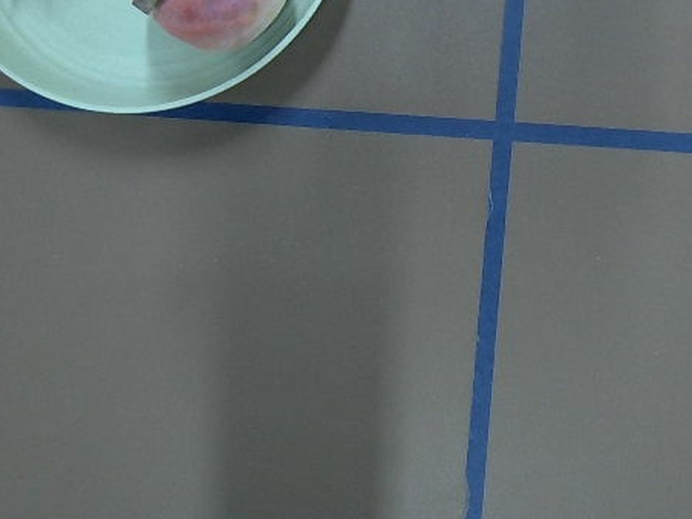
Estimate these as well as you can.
Q1. From where this photo was taken, how far away is the spot at 9,118? I need it in centimetres. Just the number.
A1. 40.5

Q2. Tell me the distance from the camera to the spot at 521,496. I need it in centimetres. Just the number.
A2. 36.4

Q3. How far is the spot at 285,412 from me, looking through this camera? I need it in centimetres. Just the number.
A3. 38.1

Q4. Work out how far the spot at 241,72 is from the camera's viewpoint. I need it in centimetres. Just the number.
A4. 35.6

Q5. Looking at this photo, what's the depth of the spot at 5,235? I need it in centimetres. Just the number.
A5. 40.5

Q6. Please report the distance between the lens and the spot at 106,366. I need it in centimetres. Just the number.
A6. 39.6

